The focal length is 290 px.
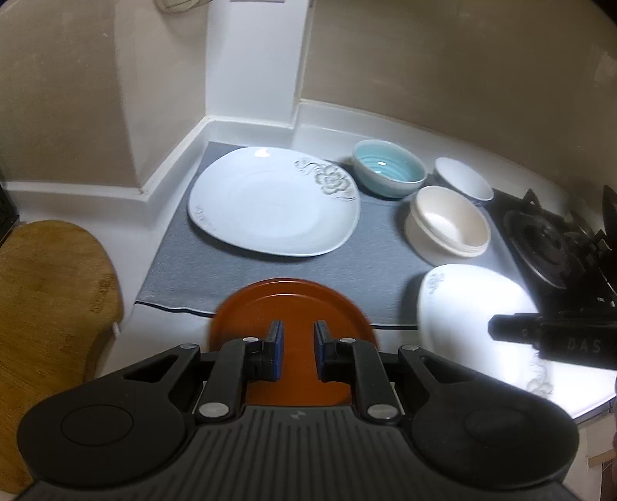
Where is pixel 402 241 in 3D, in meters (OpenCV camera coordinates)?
(0.135, -0.020, 0.369)

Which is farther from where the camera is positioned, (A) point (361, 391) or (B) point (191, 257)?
(B) point (191, 257)

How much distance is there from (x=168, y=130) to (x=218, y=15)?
0.652ft

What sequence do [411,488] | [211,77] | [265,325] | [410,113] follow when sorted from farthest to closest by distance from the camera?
1. [410,113]
2. [211,77]
3. [265,325]
4. [411,488]

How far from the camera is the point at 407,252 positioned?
1.174 ft

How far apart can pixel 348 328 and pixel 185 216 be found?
22.7 cm

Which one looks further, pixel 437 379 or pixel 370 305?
pixel 370 305

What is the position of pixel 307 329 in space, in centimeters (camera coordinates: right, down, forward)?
(0.6, 6.8, 26.4)

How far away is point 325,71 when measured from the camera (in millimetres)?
488

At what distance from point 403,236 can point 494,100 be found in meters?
0.450

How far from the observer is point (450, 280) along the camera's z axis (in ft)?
1.011

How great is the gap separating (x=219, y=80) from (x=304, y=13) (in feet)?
0.559

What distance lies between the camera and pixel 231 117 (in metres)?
0.434

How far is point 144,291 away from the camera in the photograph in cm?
26.1

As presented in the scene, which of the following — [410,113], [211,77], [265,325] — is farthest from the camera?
[410,113]

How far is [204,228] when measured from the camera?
0.293 m

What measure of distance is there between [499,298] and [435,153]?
405mm

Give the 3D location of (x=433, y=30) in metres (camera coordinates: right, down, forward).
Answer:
(0.258, -0.441, 0.386)

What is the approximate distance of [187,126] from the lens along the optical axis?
375mm

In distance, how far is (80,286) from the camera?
0.236 meters

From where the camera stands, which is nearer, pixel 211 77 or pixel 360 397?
pixel 360 397

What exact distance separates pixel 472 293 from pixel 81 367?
429 millimetres

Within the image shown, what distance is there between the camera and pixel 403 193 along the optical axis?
0.397 metres
